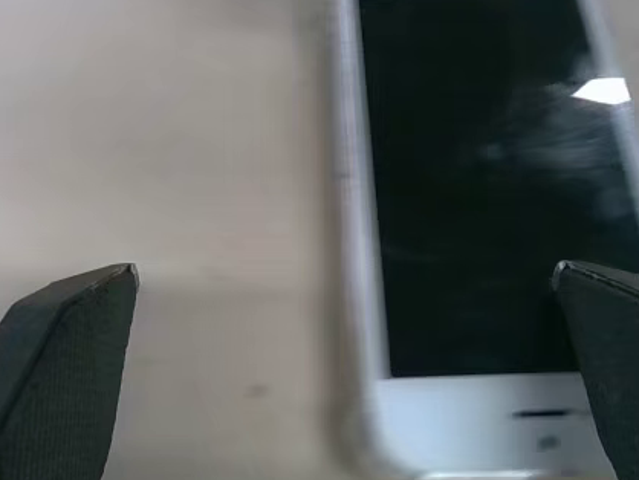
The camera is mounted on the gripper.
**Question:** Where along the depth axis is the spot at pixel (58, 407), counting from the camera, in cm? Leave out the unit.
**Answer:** 7

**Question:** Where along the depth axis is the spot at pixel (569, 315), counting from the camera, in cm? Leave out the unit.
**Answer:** 10

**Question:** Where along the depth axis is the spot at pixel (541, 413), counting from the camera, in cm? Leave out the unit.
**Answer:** 9

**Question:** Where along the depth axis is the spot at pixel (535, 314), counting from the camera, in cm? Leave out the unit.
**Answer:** 10

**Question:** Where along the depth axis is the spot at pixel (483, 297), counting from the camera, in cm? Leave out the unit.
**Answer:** 10

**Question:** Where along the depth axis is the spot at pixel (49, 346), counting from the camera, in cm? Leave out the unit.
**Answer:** 7

